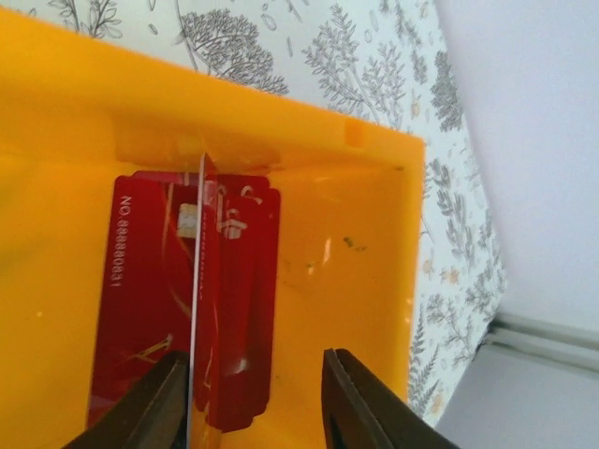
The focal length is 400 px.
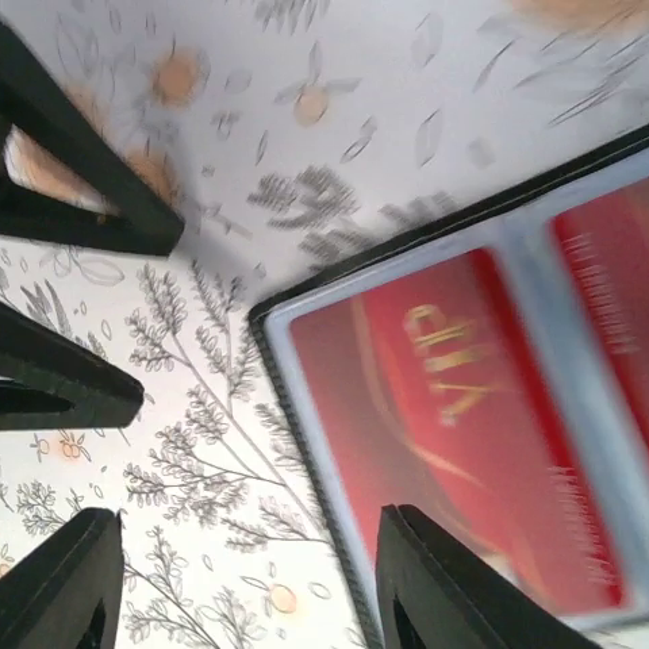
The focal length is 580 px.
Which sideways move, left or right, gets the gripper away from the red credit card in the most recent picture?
left

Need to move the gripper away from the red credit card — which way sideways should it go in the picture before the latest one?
right

